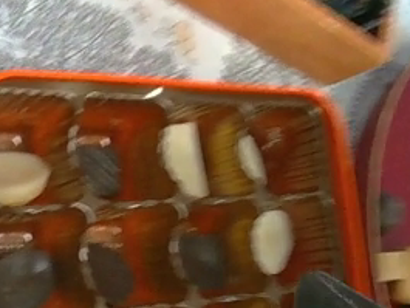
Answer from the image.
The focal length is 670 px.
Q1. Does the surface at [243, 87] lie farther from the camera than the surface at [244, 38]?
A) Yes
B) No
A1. B

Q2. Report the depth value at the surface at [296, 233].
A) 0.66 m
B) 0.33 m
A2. B

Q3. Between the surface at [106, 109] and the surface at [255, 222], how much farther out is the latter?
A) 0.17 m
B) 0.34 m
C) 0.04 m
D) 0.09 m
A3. C

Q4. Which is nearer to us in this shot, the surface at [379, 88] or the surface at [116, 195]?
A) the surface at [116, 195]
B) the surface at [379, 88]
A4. A

